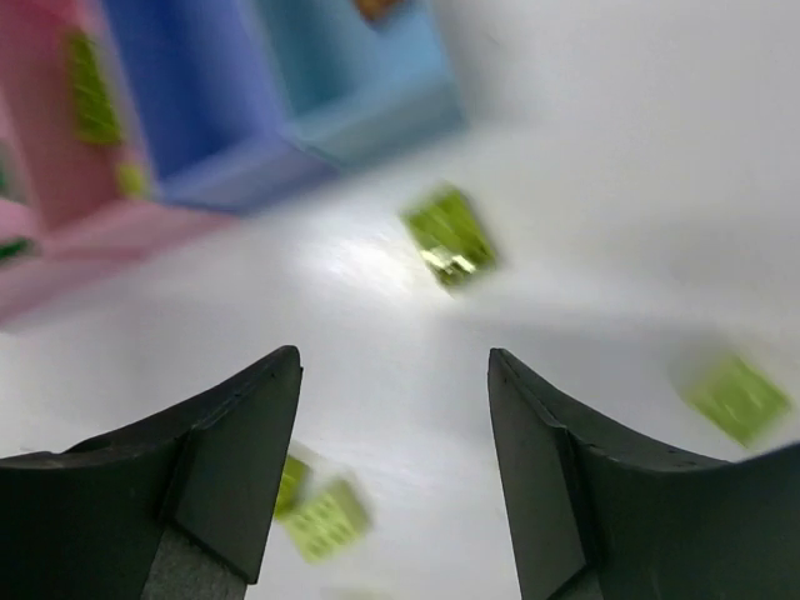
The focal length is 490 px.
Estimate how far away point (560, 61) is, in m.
0.251
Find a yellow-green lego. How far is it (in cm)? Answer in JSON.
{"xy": [329, 521], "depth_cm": 27.6}
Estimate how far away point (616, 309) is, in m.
0.252
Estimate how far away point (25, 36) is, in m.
0.279
